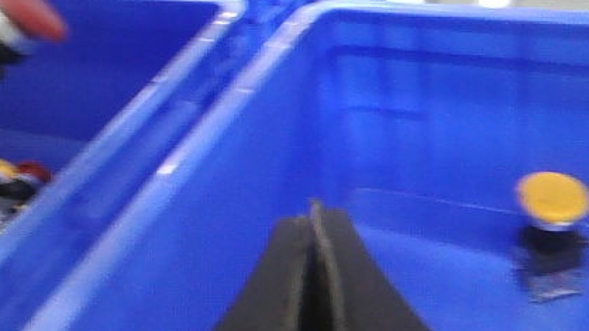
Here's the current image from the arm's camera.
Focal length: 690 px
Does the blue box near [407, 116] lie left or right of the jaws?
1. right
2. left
1
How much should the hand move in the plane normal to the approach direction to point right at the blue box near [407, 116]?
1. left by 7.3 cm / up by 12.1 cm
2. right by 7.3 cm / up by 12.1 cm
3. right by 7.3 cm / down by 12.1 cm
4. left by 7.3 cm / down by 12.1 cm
3
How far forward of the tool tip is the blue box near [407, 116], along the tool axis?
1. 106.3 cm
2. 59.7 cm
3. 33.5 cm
3
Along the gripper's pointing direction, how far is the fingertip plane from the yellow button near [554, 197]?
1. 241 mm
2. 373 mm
1
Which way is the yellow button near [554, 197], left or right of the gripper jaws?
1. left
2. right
2
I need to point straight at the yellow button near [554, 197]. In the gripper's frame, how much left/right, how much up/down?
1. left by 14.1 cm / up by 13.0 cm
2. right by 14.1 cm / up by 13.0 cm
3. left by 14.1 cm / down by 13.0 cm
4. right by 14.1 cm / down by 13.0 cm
4
